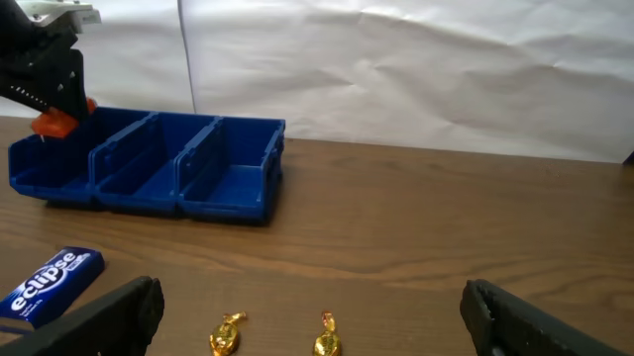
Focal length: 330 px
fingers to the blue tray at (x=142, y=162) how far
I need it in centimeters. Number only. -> 41.7
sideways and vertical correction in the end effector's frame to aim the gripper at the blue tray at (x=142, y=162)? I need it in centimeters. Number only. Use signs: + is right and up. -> (-24.2, -11.2)
